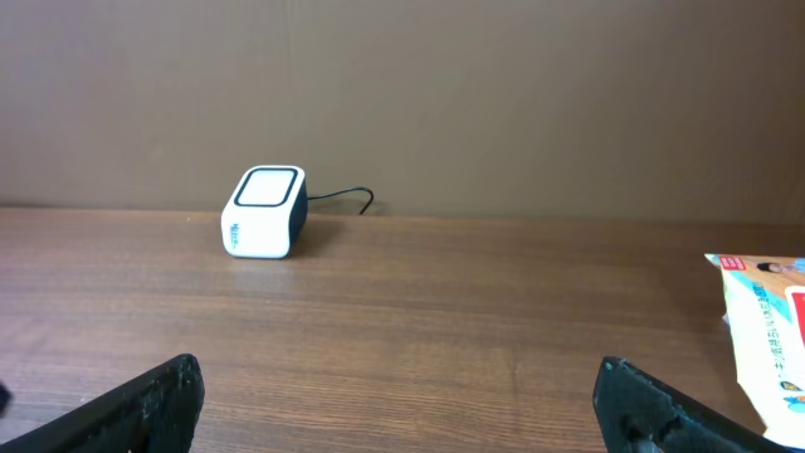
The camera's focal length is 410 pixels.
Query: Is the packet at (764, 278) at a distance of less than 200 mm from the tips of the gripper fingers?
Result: No.
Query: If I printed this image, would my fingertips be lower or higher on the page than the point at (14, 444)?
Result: Higher.
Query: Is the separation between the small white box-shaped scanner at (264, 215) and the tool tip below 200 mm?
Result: No.
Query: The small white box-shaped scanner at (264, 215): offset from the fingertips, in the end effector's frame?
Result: Left 168 mm / down 128 mm / forward 390 mm.
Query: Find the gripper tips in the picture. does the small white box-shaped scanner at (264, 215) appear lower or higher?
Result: Higher.
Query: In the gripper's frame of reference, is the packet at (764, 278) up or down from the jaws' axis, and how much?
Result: Down 122 mm.
